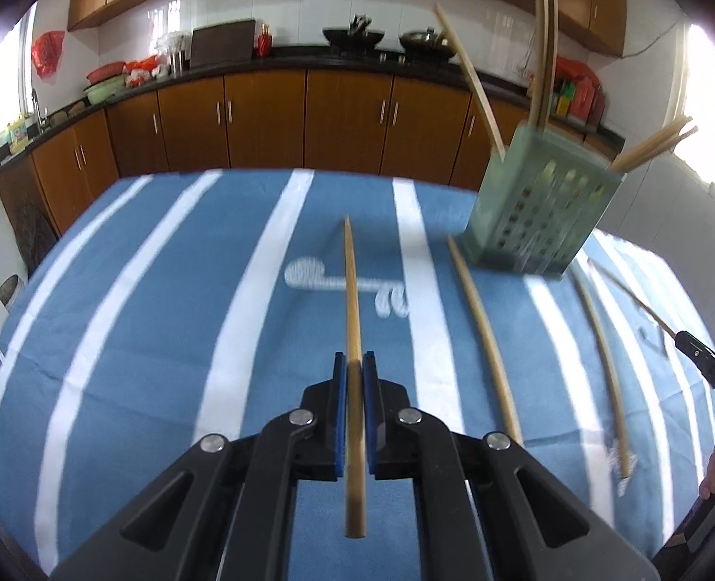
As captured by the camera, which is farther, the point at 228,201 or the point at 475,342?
the point at 228,201

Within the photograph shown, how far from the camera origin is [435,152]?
48.23 inches

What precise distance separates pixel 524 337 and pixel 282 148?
1290mm

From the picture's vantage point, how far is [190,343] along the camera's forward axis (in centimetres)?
16.6

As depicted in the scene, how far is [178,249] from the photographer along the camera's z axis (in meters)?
0.23

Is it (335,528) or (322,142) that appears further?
(322,142)

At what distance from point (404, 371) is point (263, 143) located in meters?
1.30

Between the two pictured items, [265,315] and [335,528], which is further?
[265,315]

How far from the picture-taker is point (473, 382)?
6.70 inches

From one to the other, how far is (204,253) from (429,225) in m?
0.22

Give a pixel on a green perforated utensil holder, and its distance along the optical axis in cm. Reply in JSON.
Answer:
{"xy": [538, 211], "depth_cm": 20.2}

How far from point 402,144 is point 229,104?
82.0 centimetres

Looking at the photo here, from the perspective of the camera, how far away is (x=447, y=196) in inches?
13.47

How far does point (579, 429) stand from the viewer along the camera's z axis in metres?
0.14

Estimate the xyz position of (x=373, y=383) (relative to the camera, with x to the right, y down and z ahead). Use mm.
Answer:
(5, 30, 91)

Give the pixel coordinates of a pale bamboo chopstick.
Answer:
(353, 286)

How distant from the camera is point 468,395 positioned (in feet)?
0.54

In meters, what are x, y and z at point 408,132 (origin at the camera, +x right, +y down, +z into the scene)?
(0.235, -0.717, 1.152)

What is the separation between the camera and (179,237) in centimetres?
23.8
